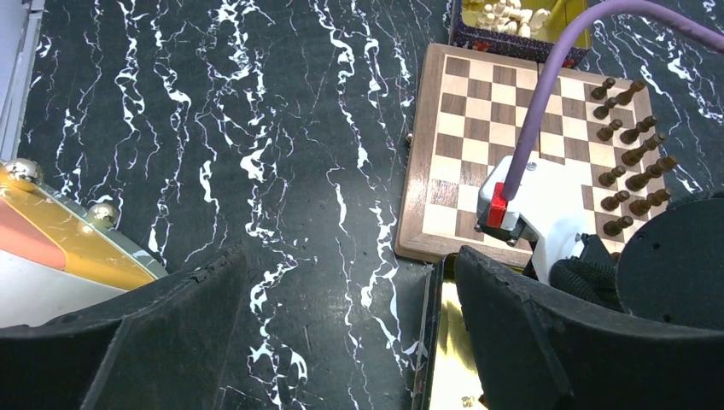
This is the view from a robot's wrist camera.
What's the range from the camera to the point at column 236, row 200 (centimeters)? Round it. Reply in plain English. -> The distance from the camera to the point at column 236, row 200 is 40 centimeters.
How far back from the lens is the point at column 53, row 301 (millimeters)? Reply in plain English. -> The estimated depth of the point at column 53, row 301 from the camera is 162 millimeters.
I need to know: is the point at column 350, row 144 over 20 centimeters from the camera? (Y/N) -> Y.
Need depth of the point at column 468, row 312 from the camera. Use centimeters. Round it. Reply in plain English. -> In this image, the depth of the point at column 468, row 312 is roughly 13 centimeters.
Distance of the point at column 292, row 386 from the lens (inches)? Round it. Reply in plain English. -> In this image, the depth of the point at column 292, row 386 is roughly 13 inches.
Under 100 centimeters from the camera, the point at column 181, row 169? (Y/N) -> Y.
